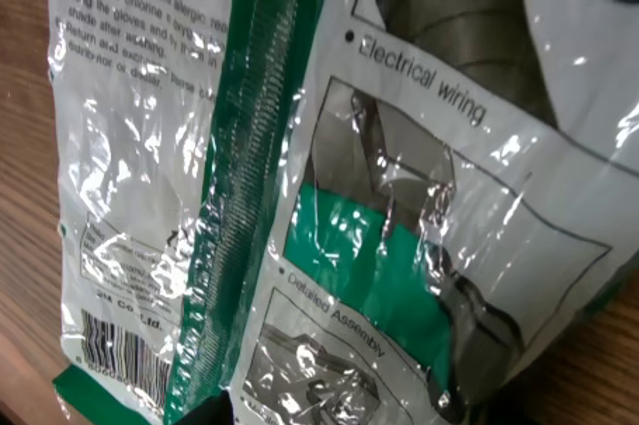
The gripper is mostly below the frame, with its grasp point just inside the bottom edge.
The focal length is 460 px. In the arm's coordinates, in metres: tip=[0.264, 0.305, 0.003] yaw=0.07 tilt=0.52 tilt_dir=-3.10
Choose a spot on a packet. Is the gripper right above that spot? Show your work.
Packet: pixel (473, 146)
Going straight down, the gripper lands at: (358, 418)
Gap right in the picture ~ 0.018 m
Gap up in the picture ~ 0.058 m
Picture right, in the arm's axes = (cos(yaw), sin(yaw)) = (cos(0.07), sin(0.07)) = (0.998, 0.070)
Picture up, in the arm's axes = (-sin(yaw), cos(yaw)) = (-0.070, 0.998)
Move = gap right * picture right + gap up * picture up = 0.018 * (0.998, 0.070) + 0.058 * (-0.070, 0.998) = (0.014, 0.059) m
Target = tip + move = (0.264, 0.305) + (0.014, 0.059) = (0.278, 0.364) m
Length of the move = sqrt(0.014**2 + 0.059**2) = 0.061 m
Lined up (within 0.02 m)? 0.061 >= 0.02, so no
